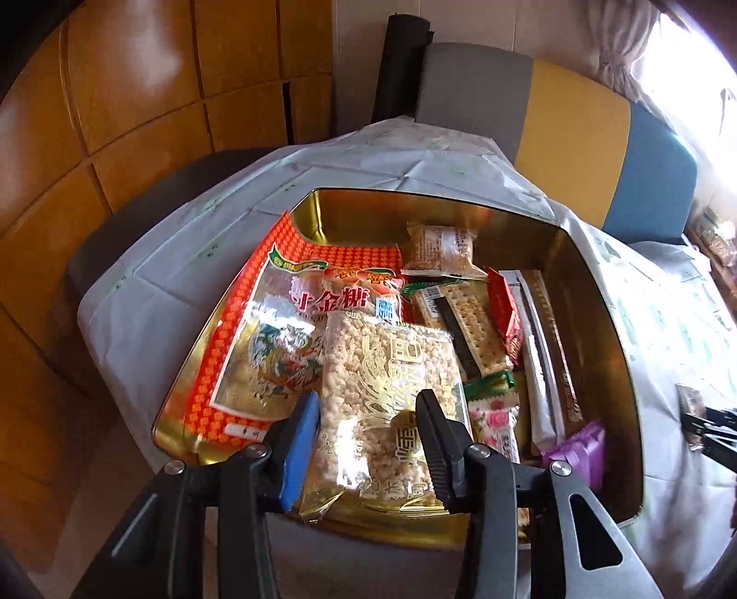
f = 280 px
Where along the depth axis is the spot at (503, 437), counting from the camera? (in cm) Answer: Looks like 13.9cm.
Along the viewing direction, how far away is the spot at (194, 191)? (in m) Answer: The depth is 0.426m.
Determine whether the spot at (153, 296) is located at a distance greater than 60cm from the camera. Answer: no
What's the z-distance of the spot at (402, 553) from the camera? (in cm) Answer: Looks like 11.9cm.
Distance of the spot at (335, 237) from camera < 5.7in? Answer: no
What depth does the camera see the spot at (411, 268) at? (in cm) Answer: Its depth is about 23.5cm.
